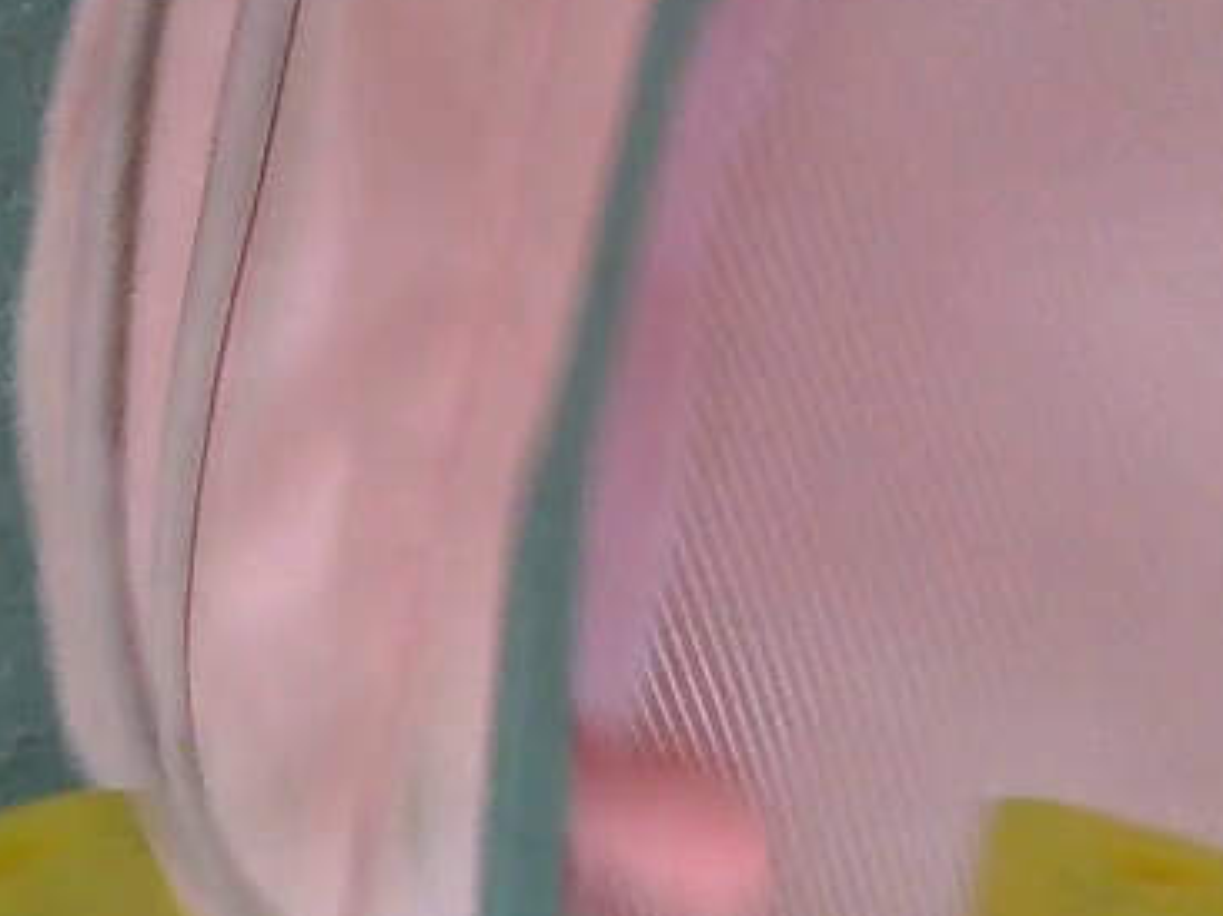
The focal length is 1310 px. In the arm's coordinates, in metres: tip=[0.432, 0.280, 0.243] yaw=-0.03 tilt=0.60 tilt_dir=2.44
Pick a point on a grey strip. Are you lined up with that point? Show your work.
Grey strip: at (519, 910)
Spot straight below the gripper: (1041, 445)
Offset right in the picture ≈ -0.035 m
Offset up in the picture ≈ -0.037 m
Picture right, in the arm's axes = (cos(yaw), sin(yaw)) = (cos(-0.03), sin(-0.03)) = (1.000, -0.030)
Picture up, in the arm's axes = (-sin(yaw), cos(yaw)) = (0.030, 1.000)
Move = offset right * picture right + offset up * picture up = -0.035 * (1.000, -0.030) + (-0.037) * (0.030, 1.000) = (-0.036, -0.036) m
New position = tip + move = (0.432, 0.280) + (-0.036, -0.036) = (0.396, 0.244) m
Distance to move = sqrt((-0.036)^2 + (-0.036)^2) = 0.051 m
Lined up (within 0.02 m)? 0.051 >= 0.02, so no
